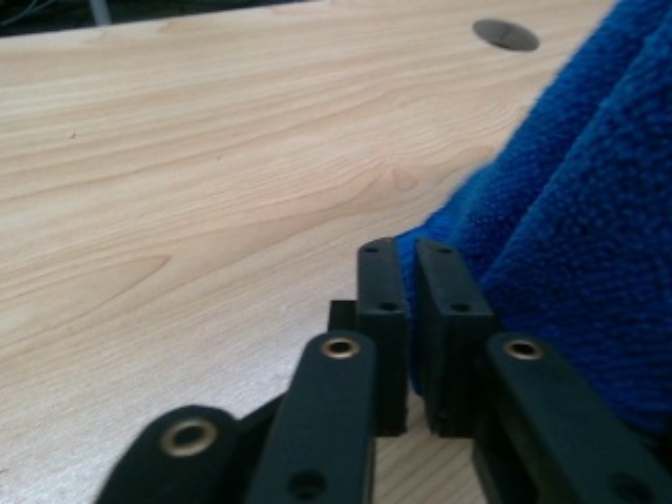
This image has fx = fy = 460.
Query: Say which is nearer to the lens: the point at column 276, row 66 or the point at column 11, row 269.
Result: point at column 11, row 269
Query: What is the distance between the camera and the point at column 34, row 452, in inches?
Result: 4.8
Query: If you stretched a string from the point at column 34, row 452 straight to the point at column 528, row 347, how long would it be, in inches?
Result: 4.9
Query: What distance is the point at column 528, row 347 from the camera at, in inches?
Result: 2.7
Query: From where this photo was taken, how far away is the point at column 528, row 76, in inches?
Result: 11.3
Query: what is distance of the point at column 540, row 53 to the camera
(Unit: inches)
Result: 12.3
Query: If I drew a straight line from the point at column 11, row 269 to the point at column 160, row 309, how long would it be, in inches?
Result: 2.1
